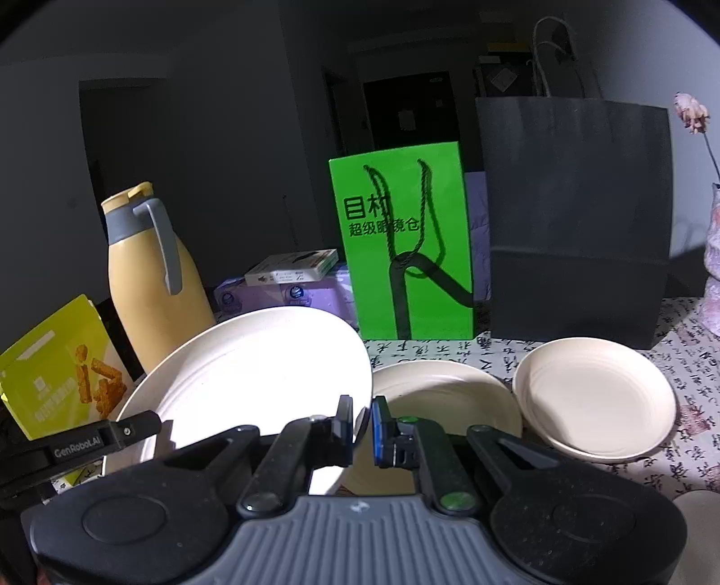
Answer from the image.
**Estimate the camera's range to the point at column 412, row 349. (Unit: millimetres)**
Estimated at 483 mm.

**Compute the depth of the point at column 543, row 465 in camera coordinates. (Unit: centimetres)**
Maybe 6.5 cm.

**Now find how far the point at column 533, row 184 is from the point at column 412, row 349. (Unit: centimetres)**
Straight line: 28.5 cm.

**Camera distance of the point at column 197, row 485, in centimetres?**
Looks like 5.5 cm.

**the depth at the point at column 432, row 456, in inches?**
2.9 in from the camera.

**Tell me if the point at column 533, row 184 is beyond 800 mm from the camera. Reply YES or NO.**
NO

